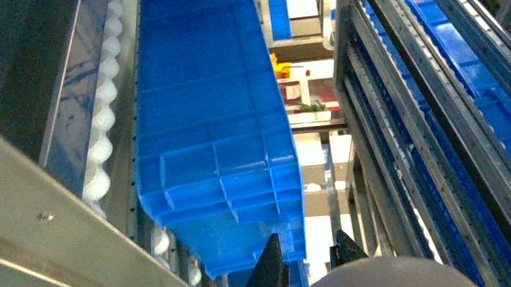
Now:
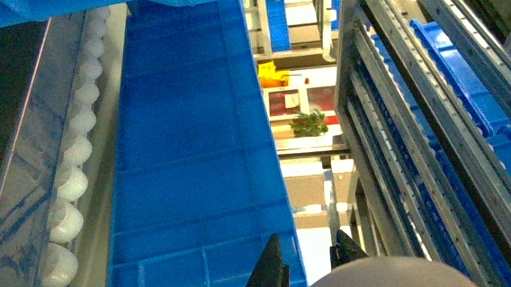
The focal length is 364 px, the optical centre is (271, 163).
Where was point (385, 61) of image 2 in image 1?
[379, 34]
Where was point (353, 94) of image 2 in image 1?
[350, 70]
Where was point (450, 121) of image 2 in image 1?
[434, 76]
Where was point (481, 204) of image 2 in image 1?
[463, 152]
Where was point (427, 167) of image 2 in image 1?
[417, 128]
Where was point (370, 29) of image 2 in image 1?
[365, 5]
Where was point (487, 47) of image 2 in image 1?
[463, 0]
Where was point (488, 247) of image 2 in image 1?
[469, 193]
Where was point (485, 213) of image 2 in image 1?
[466, 160]
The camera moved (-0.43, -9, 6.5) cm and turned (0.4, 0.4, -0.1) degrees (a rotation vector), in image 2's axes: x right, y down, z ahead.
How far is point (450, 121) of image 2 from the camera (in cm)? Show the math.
Same point in image 1: (434, 76)
Lens distortion: small
Without the rotation = (434, 76) rotated by (-0.4, -0.4, 0.1) degrees = (431, 79)
Disparity in y = 79 - 121 = -42 px
Pixels from centre = 79 - 163 = -84 px
Depth = (focal length · move down - pixels from centre · move ahead) / disparity = (364 · (-9) - (-84) · 6.5) / (-42) = (-3276 - (-546)) / (-42) = -2730 / (-42) = 65.0 cm
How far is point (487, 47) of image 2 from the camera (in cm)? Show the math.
Same point in image 1: (463, 0)
Lens distortion: small
Without the rotation = (463, 0) rotated by (-0.4, -0.4, 0.1) degrees = (459, 4)
Disparity in y = 4 - 47 = -43 px
Pixels from centre = 4 - 163 = -159 px
Depth = (focal length · move down - pixels from centre · move ahead) / disparity = (364 · (-9) - (-159) · 6.5) / (-43) = (-3276 - (-1033.5)) / (-43) = -2242.5 / (-43) = 52.2 cm
